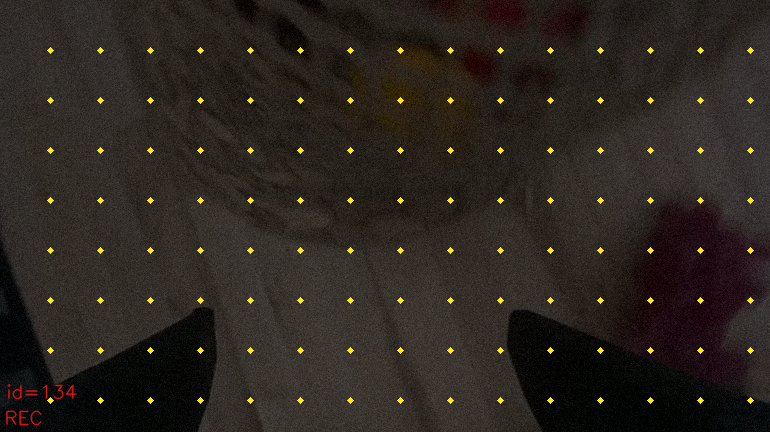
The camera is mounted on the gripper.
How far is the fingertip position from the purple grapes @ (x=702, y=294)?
I estimate 0.282m.

